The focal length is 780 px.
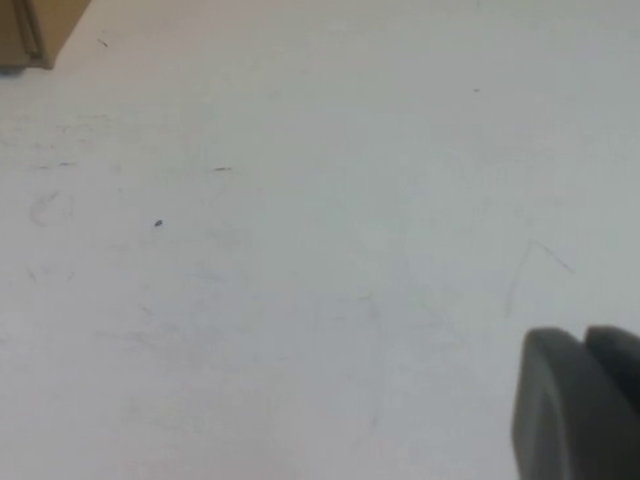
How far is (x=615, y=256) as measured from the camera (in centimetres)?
33.4

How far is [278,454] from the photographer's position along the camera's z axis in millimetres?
262

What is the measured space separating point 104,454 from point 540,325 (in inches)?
6.55

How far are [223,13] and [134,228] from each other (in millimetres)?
221

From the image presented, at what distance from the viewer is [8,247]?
34.5 centimetres

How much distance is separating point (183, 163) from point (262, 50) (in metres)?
0.123

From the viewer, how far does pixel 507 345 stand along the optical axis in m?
0.298

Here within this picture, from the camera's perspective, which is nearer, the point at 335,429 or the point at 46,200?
the point at 335,429

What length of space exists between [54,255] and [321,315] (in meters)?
0.123

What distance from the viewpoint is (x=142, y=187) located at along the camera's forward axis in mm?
377

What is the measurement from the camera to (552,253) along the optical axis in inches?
13.22

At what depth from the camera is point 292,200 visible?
36.7cm

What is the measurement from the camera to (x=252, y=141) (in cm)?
40.4

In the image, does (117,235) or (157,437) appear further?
(117,235)

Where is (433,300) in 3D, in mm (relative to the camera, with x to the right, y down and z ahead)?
(45, 24, 316)

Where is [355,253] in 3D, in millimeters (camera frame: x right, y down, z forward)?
(15, 6, 338)

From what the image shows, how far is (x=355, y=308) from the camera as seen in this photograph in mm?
313

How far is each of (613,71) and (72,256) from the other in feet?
1.009

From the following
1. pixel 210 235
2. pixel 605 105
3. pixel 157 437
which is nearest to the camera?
pixel 157 437

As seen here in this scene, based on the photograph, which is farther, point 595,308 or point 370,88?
point 370,88

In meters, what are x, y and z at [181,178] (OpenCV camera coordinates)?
(-0.068, -0.030, 0.382)

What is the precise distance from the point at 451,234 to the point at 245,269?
0.299ft

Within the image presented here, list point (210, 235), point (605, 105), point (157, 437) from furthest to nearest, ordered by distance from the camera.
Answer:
point (605, 105), point (210, 235), point (157, 437)
